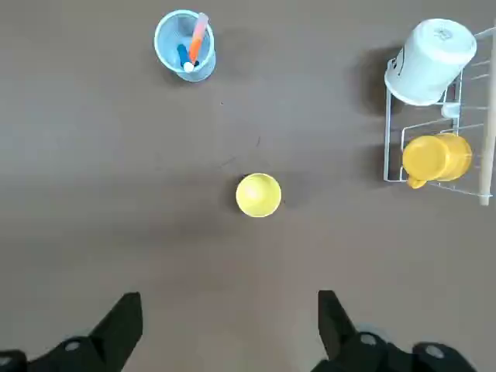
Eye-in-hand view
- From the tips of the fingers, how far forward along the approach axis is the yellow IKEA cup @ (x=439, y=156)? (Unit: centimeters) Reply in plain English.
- Depth-wise, along the approach, the yellow IKEA cup @ (x=439, y=156) lies in front of the fingers by 27.5 centimeters.
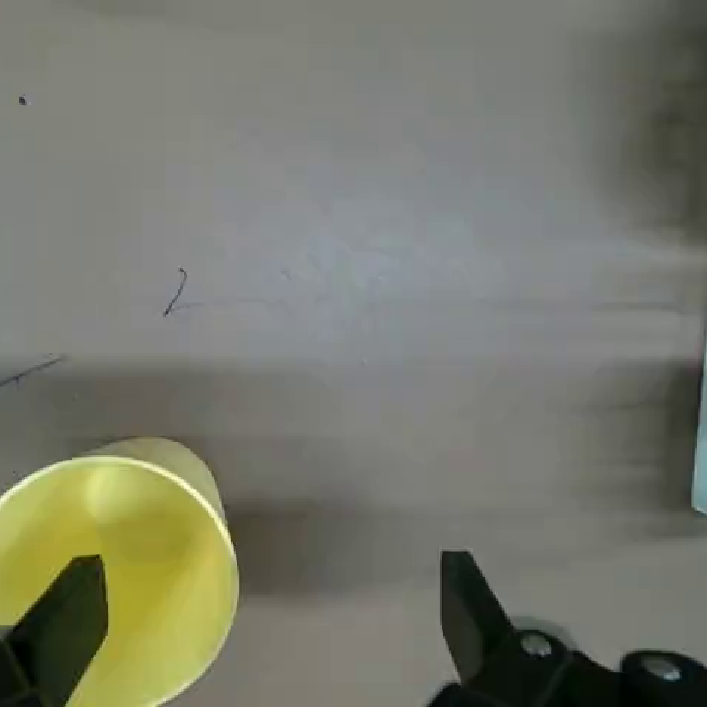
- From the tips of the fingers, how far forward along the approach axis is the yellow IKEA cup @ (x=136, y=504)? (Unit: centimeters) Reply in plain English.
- Depth-wise, along the approach, the yellow IKEA cup @ (x=136, y=504) lies in front of the fingers by 8.1 centimeters.
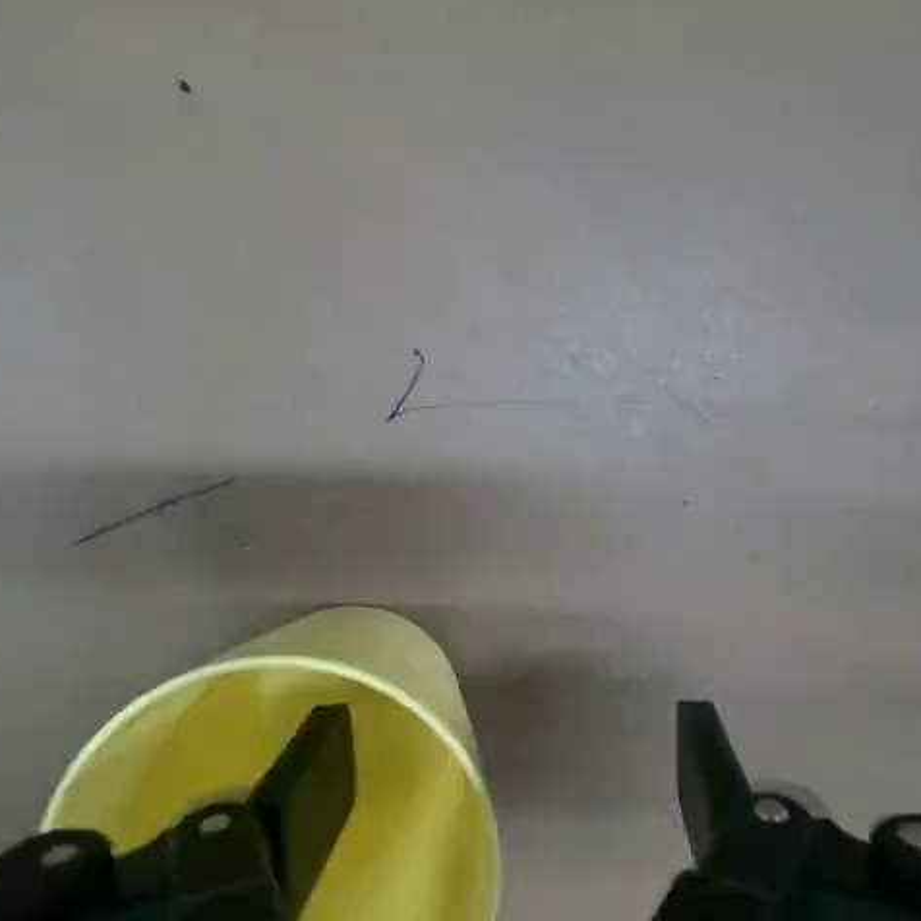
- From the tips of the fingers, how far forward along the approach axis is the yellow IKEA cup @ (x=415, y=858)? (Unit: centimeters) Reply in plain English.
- Depth-wise, along the approach, the yellow IKEA cup @ (x=415, y=858) lies in front of the fingers by 1.0 centimeters.
